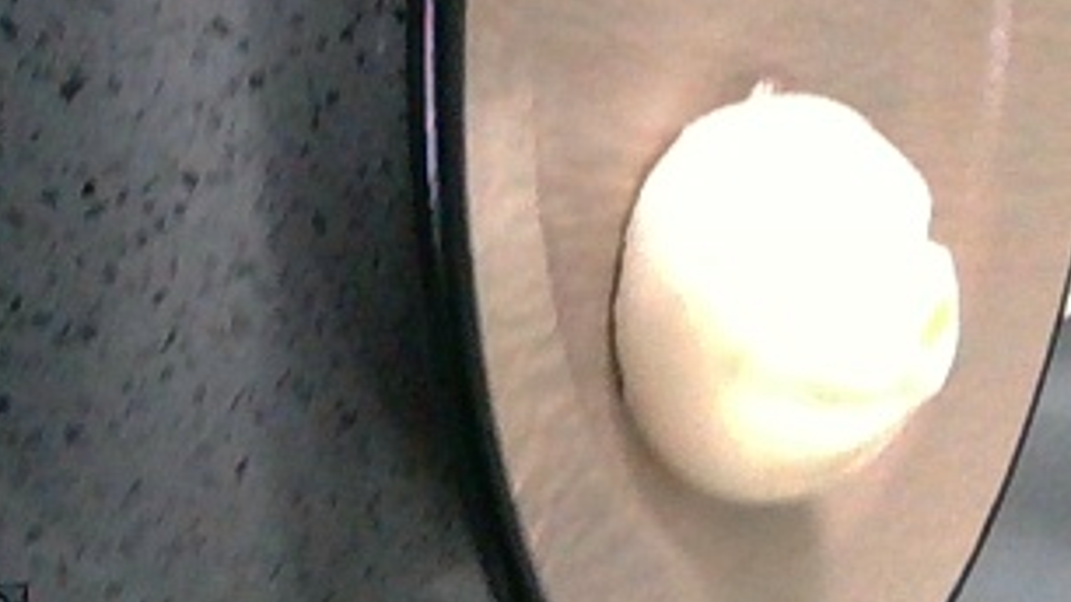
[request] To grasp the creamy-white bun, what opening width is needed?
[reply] It's about 53 mm across.
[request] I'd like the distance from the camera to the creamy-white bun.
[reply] Depth: 179 mm.
